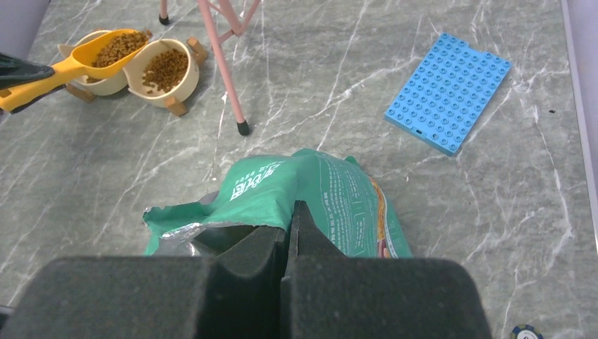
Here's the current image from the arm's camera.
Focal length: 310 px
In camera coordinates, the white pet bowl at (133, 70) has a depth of 579 millimeters.
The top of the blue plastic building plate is 22 millimeters above the floor.
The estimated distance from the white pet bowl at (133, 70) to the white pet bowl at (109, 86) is 64 millimeters.
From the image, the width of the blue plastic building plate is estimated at 126 millimeters.
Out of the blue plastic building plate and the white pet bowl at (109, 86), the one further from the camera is the white pet bowl.
